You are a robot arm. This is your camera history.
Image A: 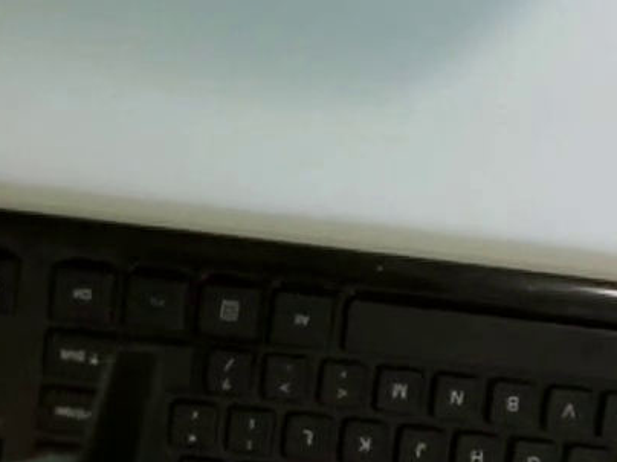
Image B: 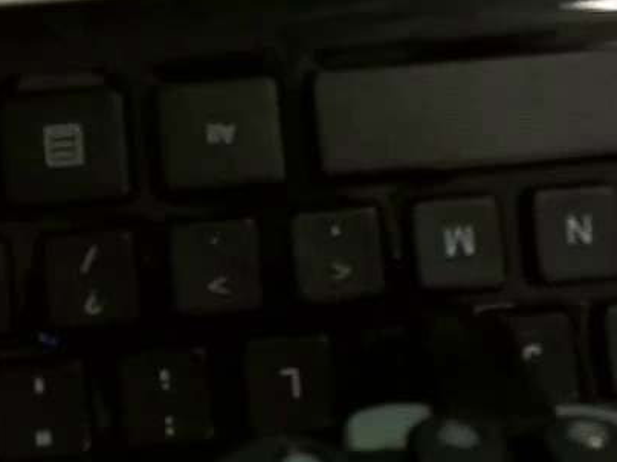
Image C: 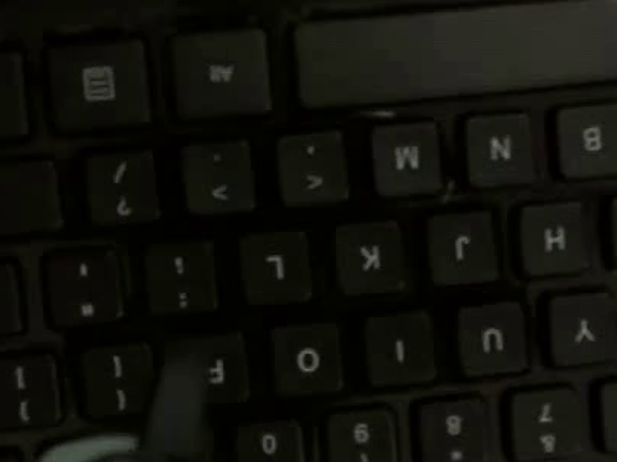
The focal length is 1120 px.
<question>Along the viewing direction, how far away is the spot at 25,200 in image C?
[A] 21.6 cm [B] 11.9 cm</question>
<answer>[A]</answer>
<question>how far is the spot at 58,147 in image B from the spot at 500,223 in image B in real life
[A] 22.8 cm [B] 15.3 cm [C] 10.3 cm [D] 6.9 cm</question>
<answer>[D]</answer>
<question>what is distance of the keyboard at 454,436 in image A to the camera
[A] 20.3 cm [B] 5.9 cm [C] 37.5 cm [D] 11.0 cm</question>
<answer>[C]</answer>
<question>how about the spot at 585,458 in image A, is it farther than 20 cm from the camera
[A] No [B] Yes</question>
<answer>[B]</answer>
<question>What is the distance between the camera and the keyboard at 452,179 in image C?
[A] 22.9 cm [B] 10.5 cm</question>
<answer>[A]</answer>
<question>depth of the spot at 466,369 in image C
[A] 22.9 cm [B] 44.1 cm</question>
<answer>[A]</answer>
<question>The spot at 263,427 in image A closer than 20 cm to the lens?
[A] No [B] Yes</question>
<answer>[A]</answer>
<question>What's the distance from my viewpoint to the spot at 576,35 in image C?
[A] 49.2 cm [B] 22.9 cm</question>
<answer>[B]</answer>
